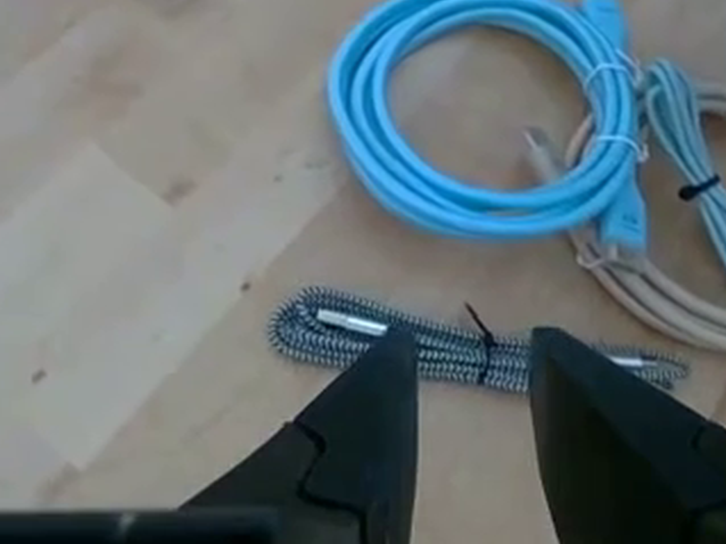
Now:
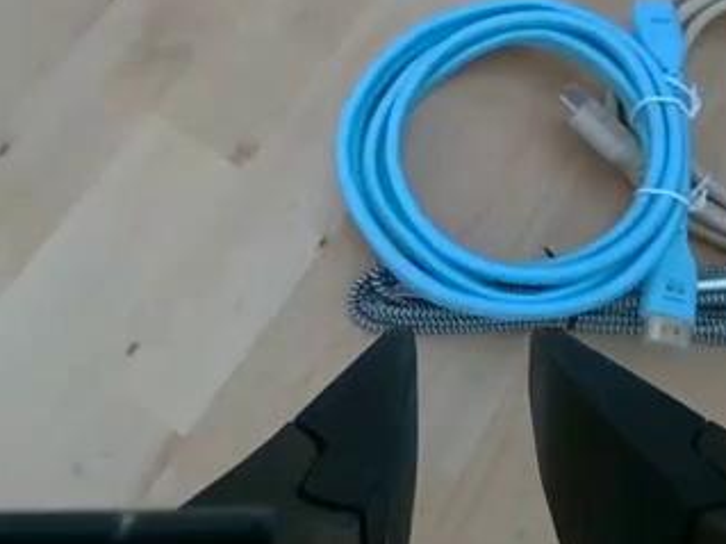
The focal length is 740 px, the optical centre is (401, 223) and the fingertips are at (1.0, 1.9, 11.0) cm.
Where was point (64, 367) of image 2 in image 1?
out of view
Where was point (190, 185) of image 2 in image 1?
[120, 218]
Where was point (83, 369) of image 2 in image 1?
out of view
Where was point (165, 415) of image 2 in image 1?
[62, 446]
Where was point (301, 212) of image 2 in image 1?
[227, 255]
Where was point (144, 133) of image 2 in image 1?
[81, 162]
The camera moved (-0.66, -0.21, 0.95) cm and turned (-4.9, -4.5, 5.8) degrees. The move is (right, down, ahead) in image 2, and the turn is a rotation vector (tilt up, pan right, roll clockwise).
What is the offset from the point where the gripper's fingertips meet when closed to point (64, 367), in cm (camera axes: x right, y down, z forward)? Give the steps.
Same point in image 1: out of view, so can't triangulate
Depth by eye ≈ 28.2 cm
Right of the camera ≈ -13.0 cm
Down from the camera ≈ 5.5 cm
Offset = (right, down, depth) - fingertips = (-13.0, 5.5, 28.2) - (1.0, 1.9, 11.0) = (-14.0, 3.6, 17.2) cm
Between the fingers? no
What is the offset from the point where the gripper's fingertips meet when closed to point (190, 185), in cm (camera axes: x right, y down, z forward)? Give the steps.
Same point in image 1: (120, 218)
Lens distortion: small
With the camera's turn undone = (120, 218) rotated by (4.9, 4.5, -5.8) degrees = (182, 180)
Disparity in x = 182 - 190 = -8 px, too small to triangulate
Depth by eye ≈ 30.3 cm
Right of the camera = (x - centre x) · depth / focal length = (190 - 401) · 30.3 / 740 = -8.6 cm
Down from the camera = (y - centre y) · depth / focal length = (185 - 223) · 30.3 / 740 = -1.6 cm
Offset = (right, down, depth) - fingertips = (-8.6, -1.6, 30.3) - (1.0, 1.9, 11.0) = (-9.6, -3.5, 19.3) cm
Between the fingers? no
